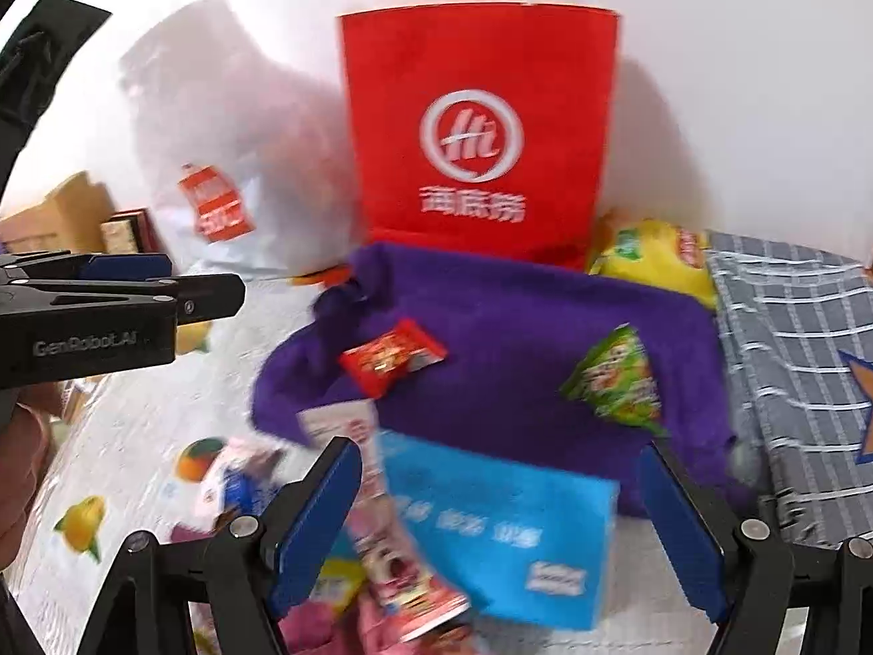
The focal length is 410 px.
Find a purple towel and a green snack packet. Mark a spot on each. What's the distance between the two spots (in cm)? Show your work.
Purple towel: at (515, 327), depth ≈ 37.1 cm
Green snack packet: at (611, 379), depth ≈ 28.3 cm
Offset in the image plane ≈ 7.5 cm
Depth offset = 37.1 - 28.3 = 8.8 cm
Total distance = √(offset in the image plane² + depth offset²) = √(7.5² + 8.8²) = 11.6 cm
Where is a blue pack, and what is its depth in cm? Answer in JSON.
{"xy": [518, 535], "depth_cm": 18.8}
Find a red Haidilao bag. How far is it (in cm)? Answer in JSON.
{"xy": [481, 107], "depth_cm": 29.5}
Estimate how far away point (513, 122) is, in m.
0.299
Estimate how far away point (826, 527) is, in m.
0.196
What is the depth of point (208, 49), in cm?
22.3
